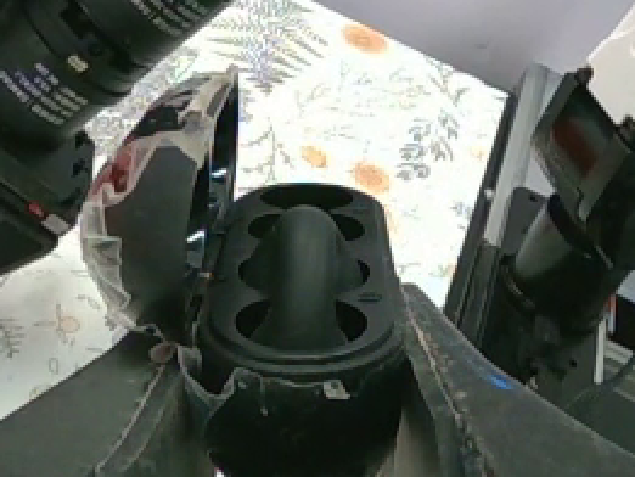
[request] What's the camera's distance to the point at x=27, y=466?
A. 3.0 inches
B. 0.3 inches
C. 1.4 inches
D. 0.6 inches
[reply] A
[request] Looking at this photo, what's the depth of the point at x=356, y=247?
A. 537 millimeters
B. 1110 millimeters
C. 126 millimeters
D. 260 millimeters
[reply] C
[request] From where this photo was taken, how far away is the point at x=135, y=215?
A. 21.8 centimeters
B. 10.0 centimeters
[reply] B
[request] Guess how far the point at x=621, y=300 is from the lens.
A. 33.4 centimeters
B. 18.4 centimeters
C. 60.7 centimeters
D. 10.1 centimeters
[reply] C
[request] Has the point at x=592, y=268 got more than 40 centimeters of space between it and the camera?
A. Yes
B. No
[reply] A
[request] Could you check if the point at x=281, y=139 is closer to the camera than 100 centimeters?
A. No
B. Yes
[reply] B
